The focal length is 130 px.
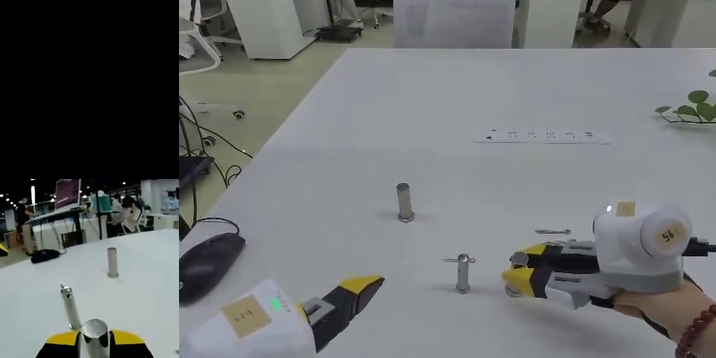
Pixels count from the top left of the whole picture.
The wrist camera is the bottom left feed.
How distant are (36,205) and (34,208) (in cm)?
16.1

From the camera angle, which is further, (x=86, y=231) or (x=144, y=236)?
(x=86, y=231)

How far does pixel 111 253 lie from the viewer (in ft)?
0.901

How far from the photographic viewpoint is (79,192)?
0.602 metres

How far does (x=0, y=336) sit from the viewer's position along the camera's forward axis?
15.7 centimetres

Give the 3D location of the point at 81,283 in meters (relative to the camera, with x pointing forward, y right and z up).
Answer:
(0.288, -0.017, -0.032)

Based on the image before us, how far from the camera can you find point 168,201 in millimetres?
3927

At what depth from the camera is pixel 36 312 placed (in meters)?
0.210

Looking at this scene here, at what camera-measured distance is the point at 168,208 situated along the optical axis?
3859 millimetres

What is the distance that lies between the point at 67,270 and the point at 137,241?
0.357 meters

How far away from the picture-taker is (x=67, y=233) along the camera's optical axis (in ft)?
6.671

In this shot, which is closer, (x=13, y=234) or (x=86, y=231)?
(x=86, y=231)

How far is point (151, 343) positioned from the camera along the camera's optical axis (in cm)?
12.9

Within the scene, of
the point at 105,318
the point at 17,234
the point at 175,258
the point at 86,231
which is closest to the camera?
the point at 105,318

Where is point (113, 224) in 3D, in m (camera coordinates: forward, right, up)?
(2.297, 0.435, 0.791)

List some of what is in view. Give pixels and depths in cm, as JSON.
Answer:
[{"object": "upright metal pin", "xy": [96, 348], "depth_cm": 9.2}]

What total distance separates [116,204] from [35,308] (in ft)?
12.673

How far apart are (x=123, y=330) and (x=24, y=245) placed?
4900 mm
